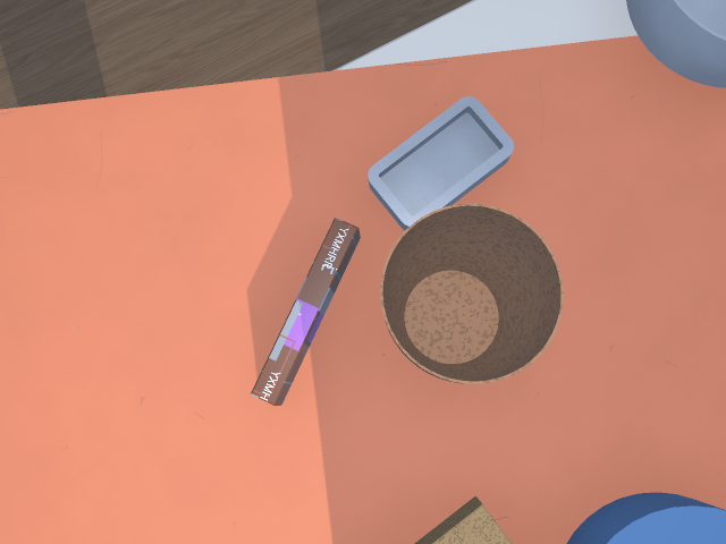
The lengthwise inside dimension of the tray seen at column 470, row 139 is 6.6 cm.
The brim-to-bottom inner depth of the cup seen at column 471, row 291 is 9.9 cm.
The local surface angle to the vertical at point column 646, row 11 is 2 deg.
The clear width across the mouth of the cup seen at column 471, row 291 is 7.4 cm.
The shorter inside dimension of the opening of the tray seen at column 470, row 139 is 3.1 cm.
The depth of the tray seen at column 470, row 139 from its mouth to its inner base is 0.9 cm.
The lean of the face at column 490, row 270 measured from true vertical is 10 deg.
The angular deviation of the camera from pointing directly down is 10 deg.
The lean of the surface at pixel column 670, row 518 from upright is 90 deg.
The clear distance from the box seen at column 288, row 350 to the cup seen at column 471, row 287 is 3.4 cm.
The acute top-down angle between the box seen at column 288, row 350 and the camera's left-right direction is 65 deg.
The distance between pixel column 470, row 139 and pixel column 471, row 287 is 8.6 cm.
